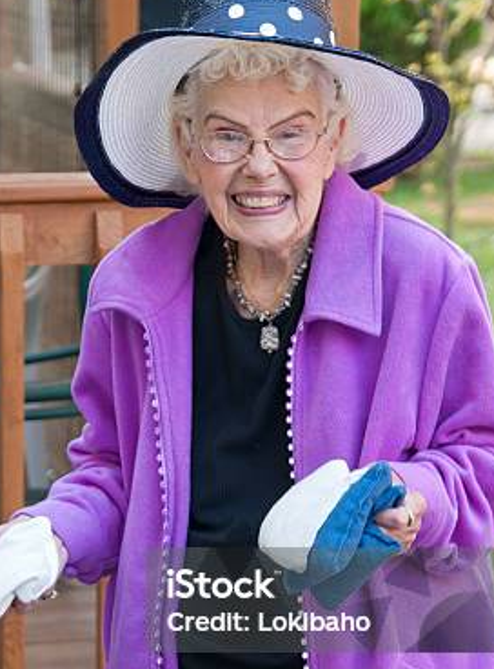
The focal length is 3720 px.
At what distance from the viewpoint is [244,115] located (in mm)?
4134

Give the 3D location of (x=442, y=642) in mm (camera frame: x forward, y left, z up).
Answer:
(4256, -223, -352)

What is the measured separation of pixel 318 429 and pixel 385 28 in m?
23.1

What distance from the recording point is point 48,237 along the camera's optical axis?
635 centimetres

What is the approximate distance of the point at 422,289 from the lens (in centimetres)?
414

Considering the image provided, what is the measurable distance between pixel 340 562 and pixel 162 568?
57 cm

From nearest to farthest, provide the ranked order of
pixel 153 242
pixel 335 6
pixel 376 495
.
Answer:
1. pixel 376 495
2. pixel 153 242
3. pixel 335 6

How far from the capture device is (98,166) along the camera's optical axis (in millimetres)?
4658

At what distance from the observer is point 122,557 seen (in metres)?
4.35

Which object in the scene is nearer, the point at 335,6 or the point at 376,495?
the point at 376,495

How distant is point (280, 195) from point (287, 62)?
5.8 inches

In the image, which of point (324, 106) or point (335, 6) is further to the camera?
point (335, 6)

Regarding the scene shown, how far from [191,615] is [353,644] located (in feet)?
0.72

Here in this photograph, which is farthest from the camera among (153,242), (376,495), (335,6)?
(335,6)

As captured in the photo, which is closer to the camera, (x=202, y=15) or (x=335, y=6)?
(x=202, y=15)

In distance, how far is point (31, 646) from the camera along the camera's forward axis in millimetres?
8743

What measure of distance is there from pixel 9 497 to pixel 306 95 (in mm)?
2178

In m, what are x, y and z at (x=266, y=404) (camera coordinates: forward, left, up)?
(4.22, -0.02, -0.08)

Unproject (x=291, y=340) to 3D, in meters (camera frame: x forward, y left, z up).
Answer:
(4.20, -0.05, -0.01)

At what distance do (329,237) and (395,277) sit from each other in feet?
0.30

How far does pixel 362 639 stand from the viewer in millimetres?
4170

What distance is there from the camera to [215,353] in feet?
14.2

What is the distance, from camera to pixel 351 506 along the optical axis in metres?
3.71
